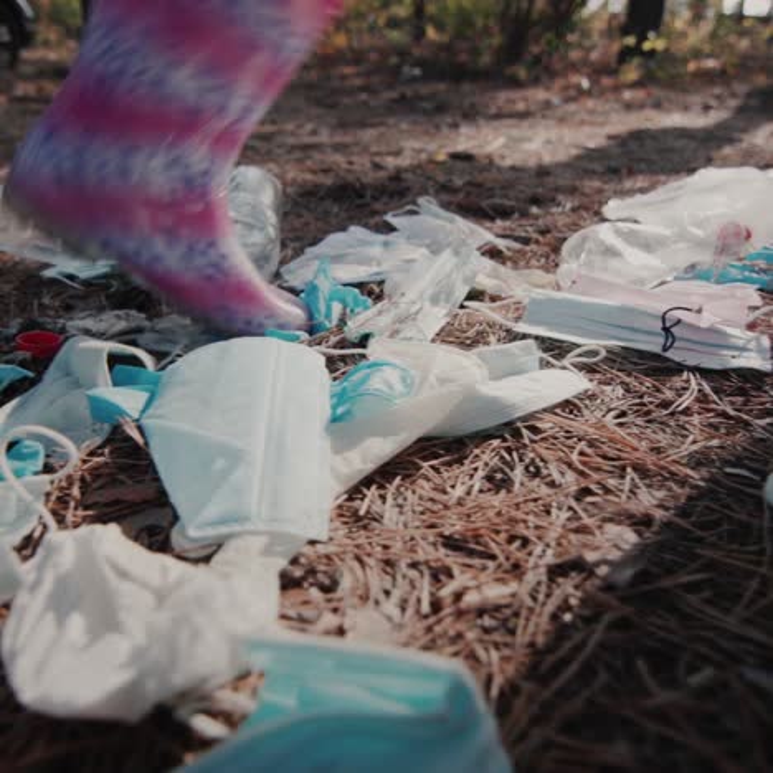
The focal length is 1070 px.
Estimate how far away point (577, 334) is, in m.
0.857
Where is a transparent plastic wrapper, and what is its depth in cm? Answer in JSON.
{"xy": [420, 298], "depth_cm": 91.7}
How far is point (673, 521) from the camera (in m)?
0.648
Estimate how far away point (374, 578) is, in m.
0.614
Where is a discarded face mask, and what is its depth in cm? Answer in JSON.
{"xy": [240, 440], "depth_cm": 65.4}
